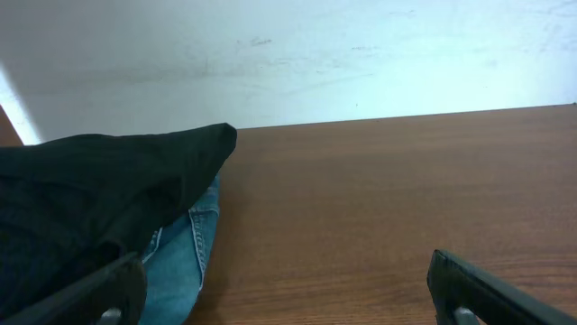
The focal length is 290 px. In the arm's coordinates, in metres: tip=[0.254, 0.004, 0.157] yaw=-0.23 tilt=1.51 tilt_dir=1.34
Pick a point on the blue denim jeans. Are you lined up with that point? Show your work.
Blue denim jeans: pixel (175, 256)
Going straight down, the gripper lands: below the image
Error right in the image ≈ -0.118 m
Error up in the image ≈ 0.132 m
Image right, in the arm's axes = (cos(yaw), sin(yaw)) = (cos(-0.23), sin(-0.23)) = (0.974, -0.228)
Image up, in the arm's axes = (-sin(yaw), cos(yaw)) = (0.228, 0.974)
Move = error right · image right + error up · image up = -0.118 · (0.974, -0.228) + 0.132 · (0.228, 0.974) = (-0.085, 0.155) m
Goal = tip + move = (0.254, 0.004) + (-0.085, 0.155) = (0.169, 0.159) m
Length of the move = √((-0.085)² + 0.155²) = 0.177 m
Lined up (within 0.02 m)? 0.177 ≥ 0.02, so no
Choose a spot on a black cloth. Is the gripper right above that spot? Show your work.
Black cloth: pixel (95, 189)
Going straight down, the gripper lands: below the image
Error right in the image ≈ -0.169 m
Error up in the image ≈ 0.137 m
Image right, in the arm's axes = (cos(yaw), sin(yaw)) = (cos(-0.23), sin(-0.23)) = (0.974, -0.228)
Image up, in the arm's axes = (-sin(yaw), cos(yaw)) = (0.228, 0.974)
Move = error right · image right + error up · image up = -0.169 · (0.974, -0.228) + 0.137 · (0.228, 0.974) = (-0.133, 0.172) m
Goal = tip + move = (0.254, 0.004) + (-0.133, 0.172) = (0.121, 0.176) m
Length of the move = √((-0.133)² + 0.172²) = 0.217 m
Lined up (within 0.02 m)? 0.217 ≥ 0.02, so no
